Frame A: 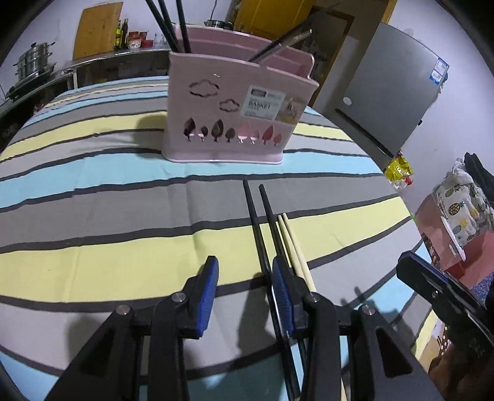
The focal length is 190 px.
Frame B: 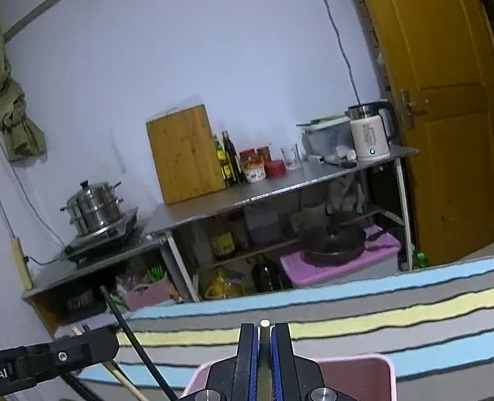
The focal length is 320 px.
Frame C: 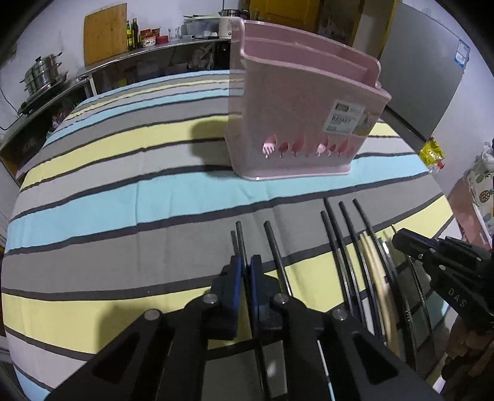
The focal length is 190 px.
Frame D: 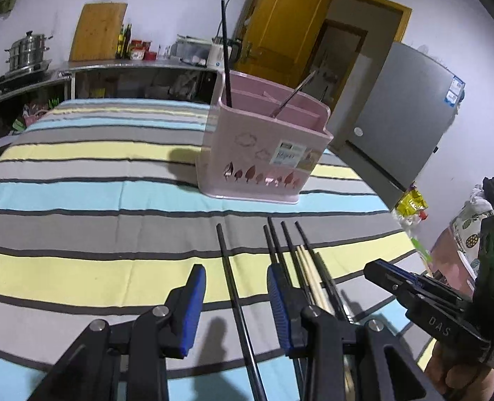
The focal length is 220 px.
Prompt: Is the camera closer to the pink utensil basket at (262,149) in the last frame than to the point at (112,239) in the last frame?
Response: no

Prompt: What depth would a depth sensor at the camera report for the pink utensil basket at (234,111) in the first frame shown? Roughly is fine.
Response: The pink utensil basket at (234,111) in the first frame shown sits about 6 in away.

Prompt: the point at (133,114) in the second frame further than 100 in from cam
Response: no

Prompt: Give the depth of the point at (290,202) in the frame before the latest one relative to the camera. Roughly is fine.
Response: Around 7 in.

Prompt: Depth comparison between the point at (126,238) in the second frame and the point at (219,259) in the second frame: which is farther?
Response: My answer is the point at (219,259) in the second frame.

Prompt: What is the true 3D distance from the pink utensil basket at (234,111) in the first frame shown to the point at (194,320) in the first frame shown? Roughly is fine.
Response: I'd say 7 in.

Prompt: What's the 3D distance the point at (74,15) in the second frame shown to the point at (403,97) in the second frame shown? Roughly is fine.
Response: About 68 in.

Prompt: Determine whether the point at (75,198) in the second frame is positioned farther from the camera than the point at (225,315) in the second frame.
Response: yes

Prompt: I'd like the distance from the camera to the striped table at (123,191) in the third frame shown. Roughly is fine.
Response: Roughly 6 in.

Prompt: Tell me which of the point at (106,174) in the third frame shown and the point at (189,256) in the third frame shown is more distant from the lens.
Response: The point at (106,174) in the third frame shown, it's more distant.

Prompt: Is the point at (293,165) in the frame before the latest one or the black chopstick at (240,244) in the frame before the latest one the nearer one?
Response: The black chopstick at (240,244) in the frame before the latest one is closer to the camera.

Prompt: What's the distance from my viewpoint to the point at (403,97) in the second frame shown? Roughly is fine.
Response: The camera is 52 in from the point at (403,97) in the second frame shown.

